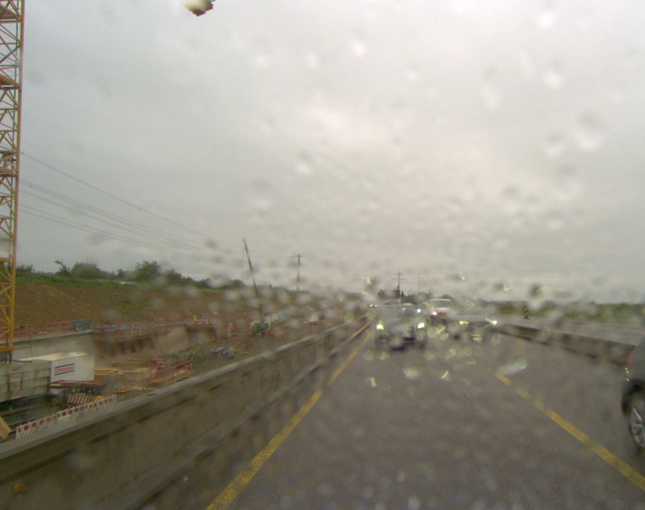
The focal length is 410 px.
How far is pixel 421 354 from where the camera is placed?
12465 millimetres

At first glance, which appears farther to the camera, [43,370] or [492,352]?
[43,370]

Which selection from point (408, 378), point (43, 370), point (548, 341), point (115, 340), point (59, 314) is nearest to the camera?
point (408, 378)

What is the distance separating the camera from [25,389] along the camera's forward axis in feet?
85.0

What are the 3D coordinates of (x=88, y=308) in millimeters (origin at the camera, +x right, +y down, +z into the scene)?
(-28371, 7024, 57845)

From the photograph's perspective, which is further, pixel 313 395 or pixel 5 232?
pixel 5 232

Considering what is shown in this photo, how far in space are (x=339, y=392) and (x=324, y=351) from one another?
342 centimetres

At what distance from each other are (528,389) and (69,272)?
80.9m

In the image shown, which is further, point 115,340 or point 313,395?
point 115,340

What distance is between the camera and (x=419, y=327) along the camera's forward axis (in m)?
13.4

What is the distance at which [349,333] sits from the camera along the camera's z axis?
16516mm

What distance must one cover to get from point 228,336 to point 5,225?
191 ft

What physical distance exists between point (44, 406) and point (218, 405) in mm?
27518

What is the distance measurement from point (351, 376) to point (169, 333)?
54423mm

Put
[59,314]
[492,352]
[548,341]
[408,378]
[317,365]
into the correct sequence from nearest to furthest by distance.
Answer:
[408,378]
[317,365]
[492,352]
[548,341]
[59,314]

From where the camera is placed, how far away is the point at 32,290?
5510 cm

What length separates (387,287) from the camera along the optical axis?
4798 centimetres

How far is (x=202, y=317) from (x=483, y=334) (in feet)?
228

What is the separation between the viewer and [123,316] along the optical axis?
60541 millimetres

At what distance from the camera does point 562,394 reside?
620 centimetres

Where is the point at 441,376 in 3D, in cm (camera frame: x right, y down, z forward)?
(268, 266, 853)

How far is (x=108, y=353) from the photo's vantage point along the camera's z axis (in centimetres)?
5083

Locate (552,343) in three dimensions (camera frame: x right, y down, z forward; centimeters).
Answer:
(788, 293, 1250)
